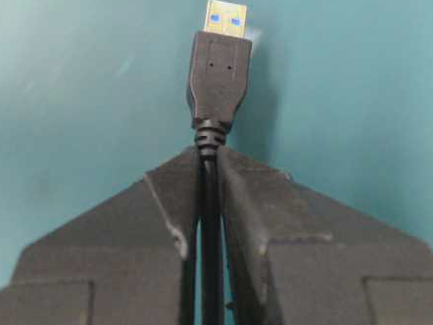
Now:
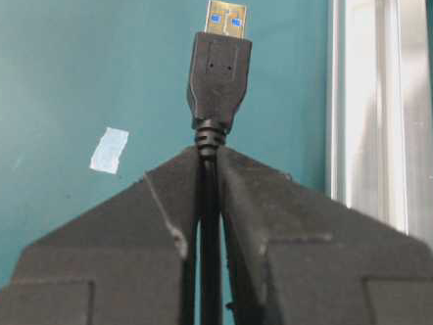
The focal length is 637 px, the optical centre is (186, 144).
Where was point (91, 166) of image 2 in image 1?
hidden
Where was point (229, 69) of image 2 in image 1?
moved
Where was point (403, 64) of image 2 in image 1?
out of view
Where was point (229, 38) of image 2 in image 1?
moved
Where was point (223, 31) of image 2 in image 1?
moved
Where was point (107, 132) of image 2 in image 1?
hidden
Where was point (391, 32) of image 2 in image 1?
out of view
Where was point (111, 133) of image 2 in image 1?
hidden
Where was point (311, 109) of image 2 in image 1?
out of view
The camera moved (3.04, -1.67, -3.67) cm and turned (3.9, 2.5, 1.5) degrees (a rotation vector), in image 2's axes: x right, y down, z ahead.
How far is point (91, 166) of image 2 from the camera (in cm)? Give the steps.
Same point in image 1: hidden, so can't triangulate
Depth ~ 22.9 cm
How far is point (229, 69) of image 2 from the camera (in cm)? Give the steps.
Same point in image 1: it moved, so can't triangulate
Depth ~ 16.3 cm
